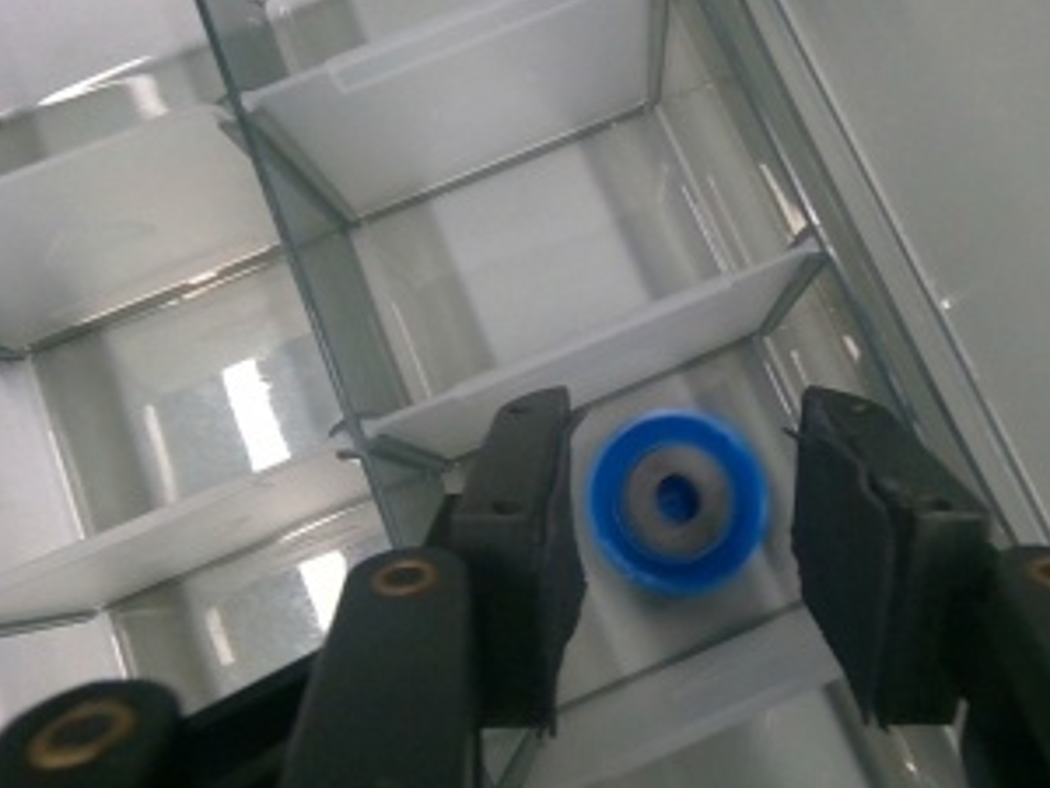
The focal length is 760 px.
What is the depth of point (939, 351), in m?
0.13
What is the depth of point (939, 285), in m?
0.14
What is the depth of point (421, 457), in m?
0.11
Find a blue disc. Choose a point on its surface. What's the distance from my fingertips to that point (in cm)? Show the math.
Where the fingertips would meet: pixel (678, 461), depth ≈ 11.2 cm
Blue disc: pixel (677, 492), depth ≈ 9.7 cm
Forward = object depth - fingertip depth = 9.7 - 11.2 = -1.5 cm
Right of the fingertips ≈ -0.1 cm
Down from the fingertips ≈ 0.3 cm
Total distance = √(forward² + right² + down²) = √((-1.5)² + (-0.1)² + 0.3²) = 1.5 cm
